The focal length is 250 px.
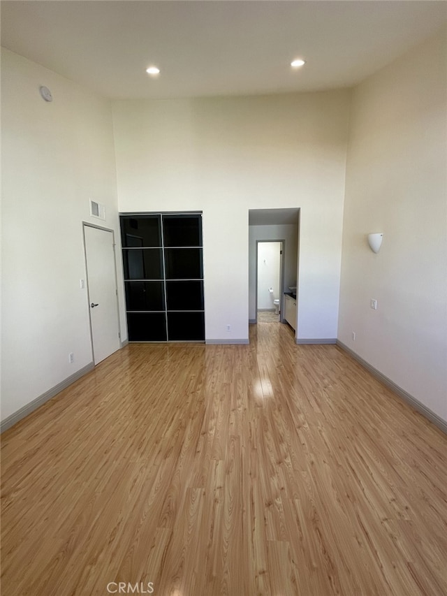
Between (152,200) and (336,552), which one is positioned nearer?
(336,552)

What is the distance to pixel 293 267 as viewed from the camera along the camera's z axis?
6391 millimetres

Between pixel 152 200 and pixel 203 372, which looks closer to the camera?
pixel 203 372

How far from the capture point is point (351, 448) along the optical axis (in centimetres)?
213

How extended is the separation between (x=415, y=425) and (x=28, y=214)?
14.8 ft

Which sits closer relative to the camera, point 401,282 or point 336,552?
point 336,552

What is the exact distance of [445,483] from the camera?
179cm

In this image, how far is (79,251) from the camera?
3.50 meters

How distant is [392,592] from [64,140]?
4912 mm

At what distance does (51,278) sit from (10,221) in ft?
2.40

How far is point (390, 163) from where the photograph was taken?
305 cm

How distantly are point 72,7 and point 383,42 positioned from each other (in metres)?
3.12

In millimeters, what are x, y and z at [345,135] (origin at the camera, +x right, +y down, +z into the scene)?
(2020, -2697, 4121)

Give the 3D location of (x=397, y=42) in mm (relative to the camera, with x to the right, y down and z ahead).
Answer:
(1868, -2744, 2676)

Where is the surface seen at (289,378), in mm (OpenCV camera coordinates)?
(904, 1100, 3404)

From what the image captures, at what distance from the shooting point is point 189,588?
48.3 inches

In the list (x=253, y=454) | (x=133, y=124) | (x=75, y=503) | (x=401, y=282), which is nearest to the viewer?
(x=75, y=503)

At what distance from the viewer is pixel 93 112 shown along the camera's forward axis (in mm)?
3777

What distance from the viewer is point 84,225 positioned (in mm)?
3629

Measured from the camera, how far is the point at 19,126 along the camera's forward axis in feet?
8.43

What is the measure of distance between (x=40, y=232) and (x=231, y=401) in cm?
291

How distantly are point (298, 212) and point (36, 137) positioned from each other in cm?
391

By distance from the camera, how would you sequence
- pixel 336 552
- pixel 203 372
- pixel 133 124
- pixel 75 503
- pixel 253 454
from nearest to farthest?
1. pixel 336 552
2. pixel 75 503
3. pixel 253 454
4. pixel 203 372
5. pixel 133 124
